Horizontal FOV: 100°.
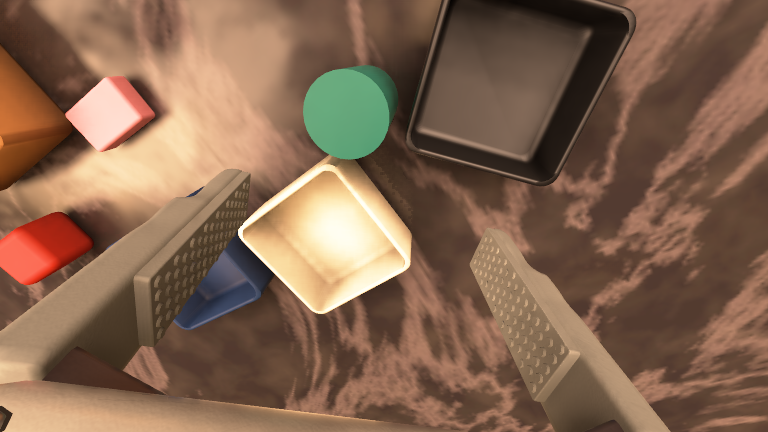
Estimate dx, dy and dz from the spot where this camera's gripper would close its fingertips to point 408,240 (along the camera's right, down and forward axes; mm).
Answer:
(26, 16, 115)

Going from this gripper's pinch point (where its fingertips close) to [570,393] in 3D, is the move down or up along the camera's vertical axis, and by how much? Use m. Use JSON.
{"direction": "down", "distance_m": 0.045}

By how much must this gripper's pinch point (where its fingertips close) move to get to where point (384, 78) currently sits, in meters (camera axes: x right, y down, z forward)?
(0.007, -0.088, 0.055)

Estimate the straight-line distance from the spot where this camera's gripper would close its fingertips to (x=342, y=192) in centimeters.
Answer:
12.8

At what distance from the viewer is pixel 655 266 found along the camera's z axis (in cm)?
27.4

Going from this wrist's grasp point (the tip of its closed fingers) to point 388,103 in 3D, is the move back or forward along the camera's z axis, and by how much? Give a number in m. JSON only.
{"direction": "forward", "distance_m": 0.025}

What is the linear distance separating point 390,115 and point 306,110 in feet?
0.146

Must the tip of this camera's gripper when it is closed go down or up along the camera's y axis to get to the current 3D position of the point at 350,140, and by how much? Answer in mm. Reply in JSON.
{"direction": "up", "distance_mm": 44}

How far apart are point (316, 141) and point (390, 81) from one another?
0.243 feet

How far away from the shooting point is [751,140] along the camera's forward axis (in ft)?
0.737

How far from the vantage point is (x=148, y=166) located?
28.1 cm

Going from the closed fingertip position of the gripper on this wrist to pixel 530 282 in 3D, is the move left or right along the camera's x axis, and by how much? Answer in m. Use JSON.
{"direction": "right", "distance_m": 0.058}

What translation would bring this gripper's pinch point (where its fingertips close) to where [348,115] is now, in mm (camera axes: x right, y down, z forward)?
(-12, -56, 25)

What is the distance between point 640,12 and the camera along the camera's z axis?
0.200 metres

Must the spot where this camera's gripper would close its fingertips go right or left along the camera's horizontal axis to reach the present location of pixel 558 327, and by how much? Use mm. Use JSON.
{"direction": "right", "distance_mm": 58}

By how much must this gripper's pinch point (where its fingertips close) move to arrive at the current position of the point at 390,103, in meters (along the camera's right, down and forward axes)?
(0.010, -0.065, 0.034)

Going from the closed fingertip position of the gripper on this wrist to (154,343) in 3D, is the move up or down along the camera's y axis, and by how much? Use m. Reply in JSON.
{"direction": "down", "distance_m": 0.028}

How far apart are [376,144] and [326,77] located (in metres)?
0.042

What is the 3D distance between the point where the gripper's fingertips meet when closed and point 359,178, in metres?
0.100

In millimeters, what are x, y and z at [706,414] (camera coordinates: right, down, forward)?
(340, 209, 343)
